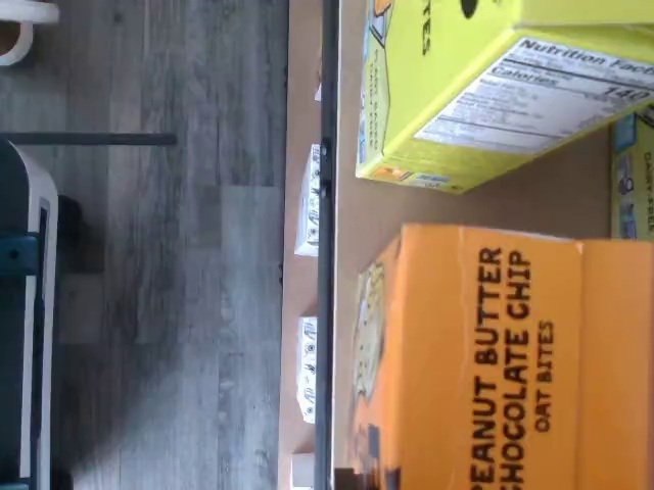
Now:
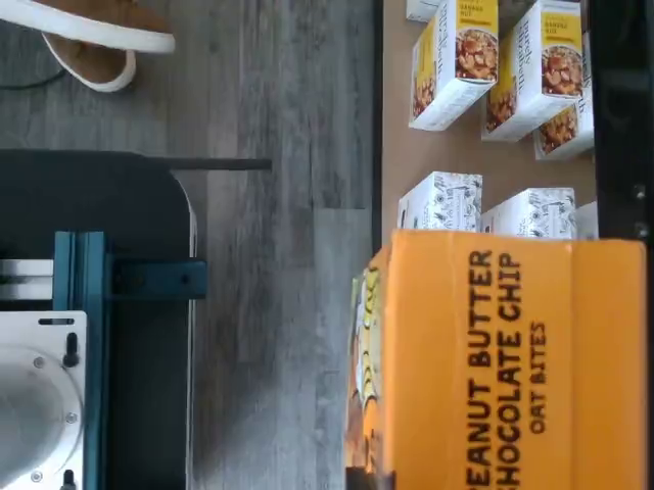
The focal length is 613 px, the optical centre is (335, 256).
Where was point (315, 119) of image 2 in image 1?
[223, 93]
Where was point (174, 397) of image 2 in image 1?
[8, 377]
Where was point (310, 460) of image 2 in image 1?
[211, 444]
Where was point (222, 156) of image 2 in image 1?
[124, 131]
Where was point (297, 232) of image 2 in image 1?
[203, 210]
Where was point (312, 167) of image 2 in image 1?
[219, 143]
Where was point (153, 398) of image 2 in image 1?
out of view
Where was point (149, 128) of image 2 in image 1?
[49, 102]
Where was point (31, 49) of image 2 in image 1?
out of view
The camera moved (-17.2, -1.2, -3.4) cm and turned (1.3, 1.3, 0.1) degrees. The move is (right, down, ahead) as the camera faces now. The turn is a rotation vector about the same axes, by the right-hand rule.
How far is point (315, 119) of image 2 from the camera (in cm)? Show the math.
In image 1: (223, 93)
Lens distortion: small
Without the rotation = (223, 93) rotated by (-1.3, -1.3, -0.1) degrees = (209, 107)
Shift in x = 209 - 315 = -106 px
Pixels from centre = 209 - 335 = -126 px
Depth = (focal length × move right - pixels from centre × move ahead) / shift = (613 × (-17.2) - (-126) × (-3.4)) / (-106) = (-10543.6 - 428.4) / (-106) = -10972 / (-106) = 103.5 cm
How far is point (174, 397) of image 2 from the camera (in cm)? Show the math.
In image 1: (8, 377)
Lens distortion: small
Without the rotation = (8, 377) rotated by (-1.3, -1.3, -0.1) degrees = (-11, 394)
Shift in x = -11 - 174 = -185 px
Pixels from centre = -11 - 335 = -346 px
Depth = (focal length × move right - pixels from centre × move ahead) / shift = (613 × (-17.2) - (-346) × (-3.4)) / (-185) = (-10543.6 - 1176.4) / (-185) = -11720 / (-185) = 63.4 cm
